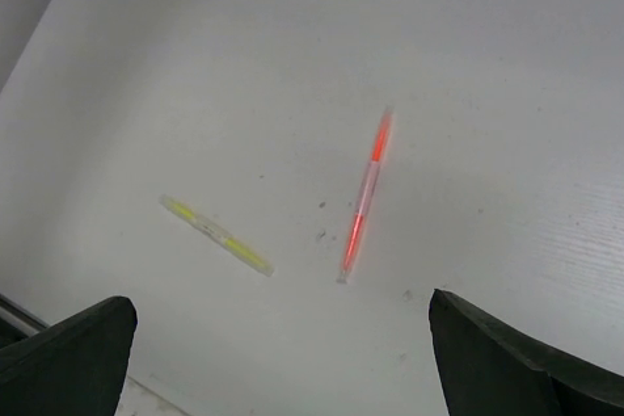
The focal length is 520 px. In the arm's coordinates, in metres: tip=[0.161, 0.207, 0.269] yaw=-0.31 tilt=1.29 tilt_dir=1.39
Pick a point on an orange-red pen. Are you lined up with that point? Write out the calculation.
Orange-red pen: pixel (367, 188)
Spot straight below the gripper: (440, 390)
Error right in the image ~ -0.039 m
Error up in the image ~ 0.161 m
Image right, in the arm's axes = (cos(yaw), sin(yaw)) = (cos(-0.31), sin(-0.31)) = (0.952, -0.305)
Image up, in the arm's axes = (-sin(yaw), cos(yaw)) = (0.305, 0.952)
Move = error right * image right + error up * image up = -0.039 * (0.952, -0.305) + 0.161 * (0.305, 0.952) = (0.012, 0.165) m
New position = tip + move = (0.161, 0.207) + (0.012, 0.165) = (0.173, 0.372) m
Distance to move = sqrt(0.012**2 + 0.165**2) = 0.165 m
Lined up (within 0.02 m)? 0.165 >= 0.02, so no
